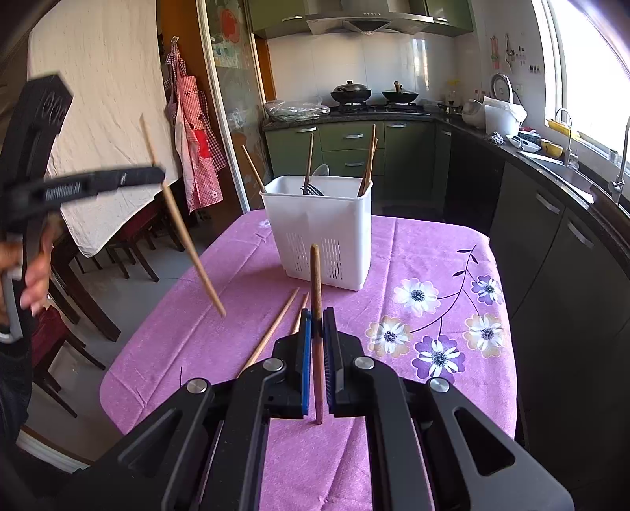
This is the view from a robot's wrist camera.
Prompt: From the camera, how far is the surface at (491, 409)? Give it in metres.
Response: The distance between the lens and the surface at (491, 409) is 0.180 m.

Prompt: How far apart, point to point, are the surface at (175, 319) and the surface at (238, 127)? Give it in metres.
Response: The real-world distance between the surface at (175, 319) and the surface at (238, 127) is approximately 1.275 m.

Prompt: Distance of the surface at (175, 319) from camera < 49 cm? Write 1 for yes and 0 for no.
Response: 1

